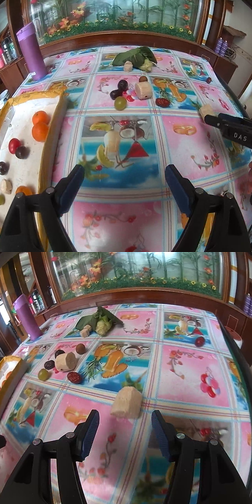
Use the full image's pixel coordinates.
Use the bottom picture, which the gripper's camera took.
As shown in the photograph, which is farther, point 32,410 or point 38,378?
point 38,378

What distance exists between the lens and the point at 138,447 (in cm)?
12.0

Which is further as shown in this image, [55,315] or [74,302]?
[55,315]

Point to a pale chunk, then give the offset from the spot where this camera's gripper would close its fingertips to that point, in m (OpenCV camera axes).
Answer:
(127, 405), offset (0.002, -0.011, -0.002)

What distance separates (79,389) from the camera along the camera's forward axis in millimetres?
183

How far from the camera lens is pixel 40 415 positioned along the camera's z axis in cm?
15.8

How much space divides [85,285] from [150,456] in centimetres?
139.5

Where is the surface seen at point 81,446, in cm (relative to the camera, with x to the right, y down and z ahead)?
(-3.0, 4.5, 6.6)

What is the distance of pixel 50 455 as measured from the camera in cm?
5.8

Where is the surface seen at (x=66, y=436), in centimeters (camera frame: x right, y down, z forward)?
(-4.2, 4.2, 7.0)

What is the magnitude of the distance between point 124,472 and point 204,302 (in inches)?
48.08

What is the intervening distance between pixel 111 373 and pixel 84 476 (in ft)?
0.527

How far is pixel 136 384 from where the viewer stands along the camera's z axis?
0.582 ft

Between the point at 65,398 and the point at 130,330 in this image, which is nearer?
the point at 65,398

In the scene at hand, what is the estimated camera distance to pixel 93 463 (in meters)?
0.112

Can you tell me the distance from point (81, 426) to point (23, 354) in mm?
448

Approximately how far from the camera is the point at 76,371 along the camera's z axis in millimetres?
211

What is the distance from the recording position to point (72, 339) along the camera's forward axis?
29.8cm
